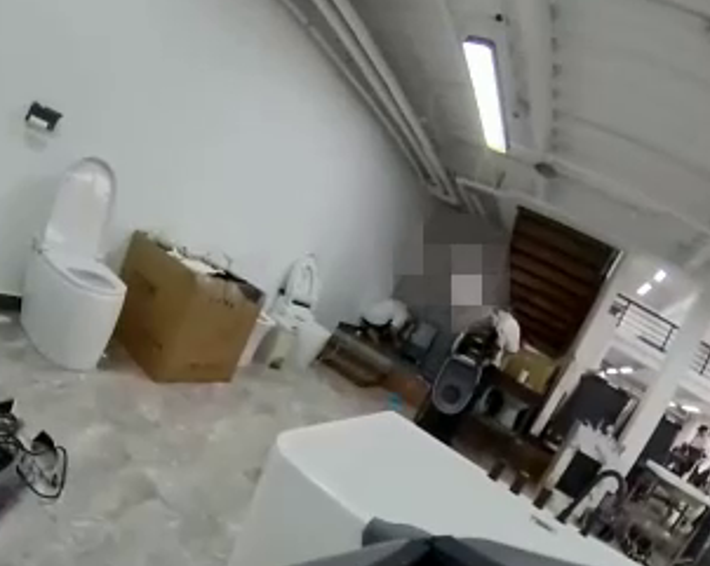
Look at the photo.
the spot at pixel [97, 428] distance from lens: 1.24 meters.
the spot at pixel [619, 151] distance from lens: 2.34 meters.
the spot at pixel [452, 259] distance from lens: 5.47 meters.
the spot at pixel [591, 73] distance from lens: 1.91 meters.
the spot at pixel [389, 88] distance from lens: 2.84 meters.
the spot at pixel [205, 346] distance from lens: 1.99 meters.
